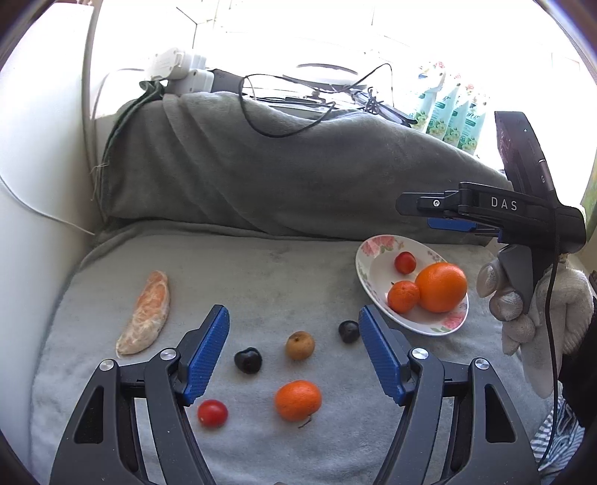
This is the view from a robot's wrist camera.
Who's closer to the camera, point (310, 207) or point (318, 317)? point (318, 317)
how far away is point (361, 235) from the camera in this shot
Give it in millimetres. 367
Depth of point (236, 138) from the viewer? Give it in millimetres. 240
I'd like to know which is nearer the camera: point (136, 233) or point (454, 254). point (136, 233)
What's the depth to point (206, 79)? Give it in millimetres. 230
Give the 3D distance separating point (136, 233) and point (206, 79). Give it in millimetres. 247
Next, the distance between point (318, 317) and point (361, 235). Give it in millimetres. 177
